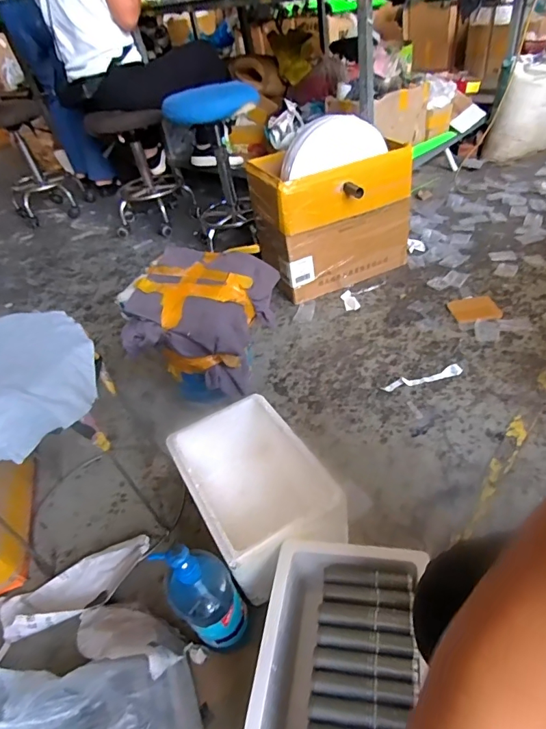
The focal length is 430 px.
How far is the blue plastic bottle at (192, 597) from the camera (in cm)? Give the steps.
Edge pixels: (176, 544), (230, 649)
Actual span: about 18.2 cm
Apparent span = sqrt((230 - 176)^2 + (649 - 544)^2) = 118 px
Depth = focal length * actual span / apparent span = 430 * 18.2 / 118 = 66.3 cm
